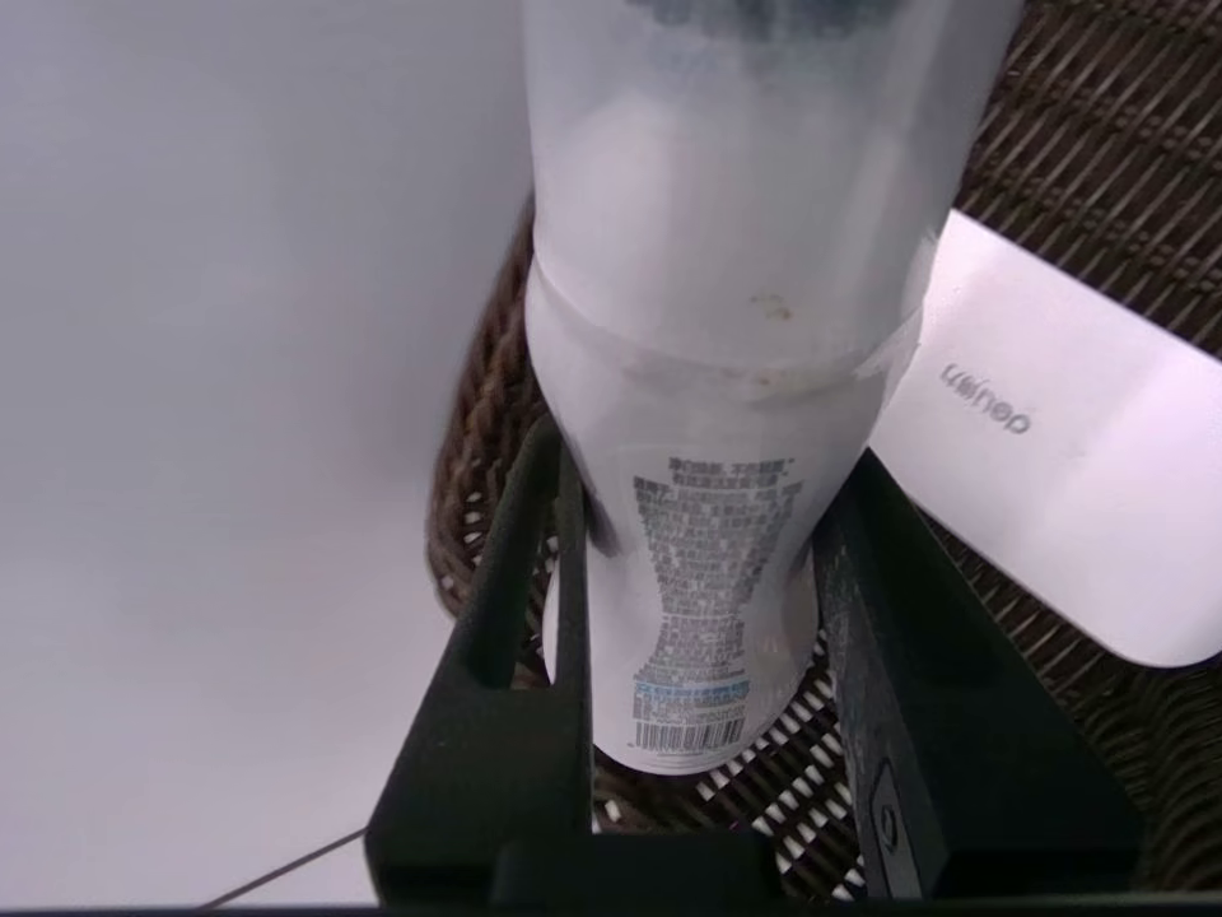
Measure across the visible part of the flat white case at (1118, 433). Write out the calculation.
Physical size ≈ 6.2 cm
Opposite edges: (1029, 591), (1174, 335)
Size in pixels = √((1174 - 1029)² + (591 - 335)²) = 294 px
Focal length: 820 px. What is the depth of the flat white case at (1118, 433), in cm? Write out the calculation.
Distance = focal length × physical size / size in pixels = 820 × 6.2 / 294 = 17.3 cm
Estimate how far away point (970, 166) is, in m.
0.217
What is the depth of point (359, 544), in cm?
25.4
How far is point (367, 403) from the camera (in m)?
0.219
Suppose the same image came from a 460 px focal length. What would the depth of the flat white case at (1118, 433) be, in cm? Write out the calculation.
Distance = focal length × physical size / size in pixels = 460 × 6.2 / 294 = 9.7 cm
